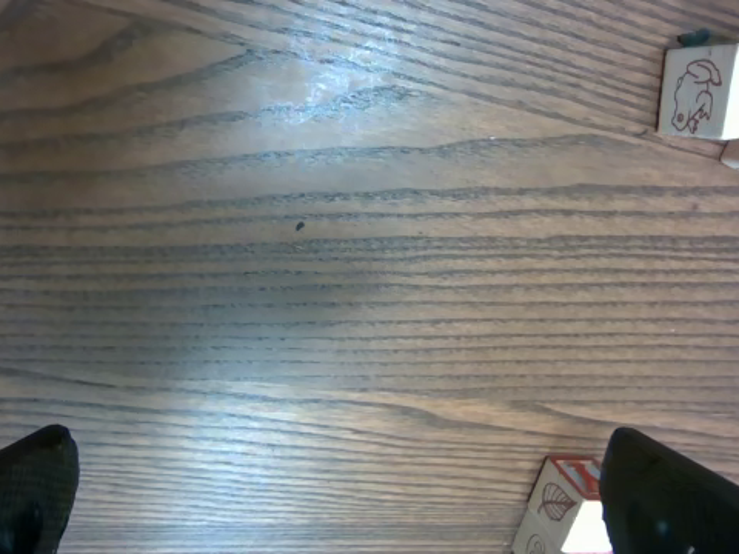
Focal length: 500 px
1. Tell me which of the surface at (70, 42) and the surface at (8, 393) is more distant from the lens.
the surface at (8, 393)
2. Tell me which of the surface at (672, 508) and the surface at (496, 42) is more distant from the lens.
the surface at (496, 42)
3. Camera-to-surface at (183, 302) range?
~0.175 meters
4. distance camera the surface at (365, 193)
~0.180 meters
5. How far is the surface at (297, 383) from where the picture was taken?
~0.200 meters
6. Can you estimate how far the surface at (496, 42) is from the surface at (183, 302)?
~0.142 meters
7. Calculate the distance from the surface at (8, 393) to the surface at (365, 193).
~0.147 meters
